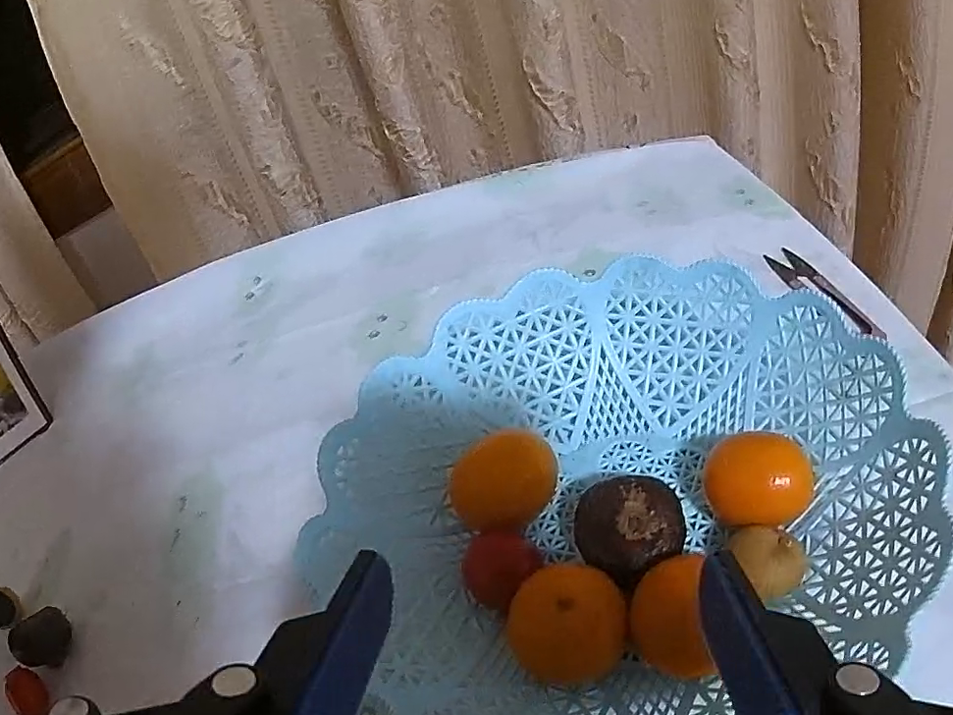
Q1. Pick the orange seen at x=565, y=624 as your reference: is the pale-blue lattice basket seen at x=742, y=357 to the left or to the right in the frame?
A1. right

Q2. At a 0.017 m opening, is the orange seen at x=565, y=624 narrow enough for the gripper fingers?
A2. no

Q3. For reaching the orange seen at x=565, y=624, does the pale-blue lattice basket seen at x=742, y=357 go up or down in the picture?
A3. down

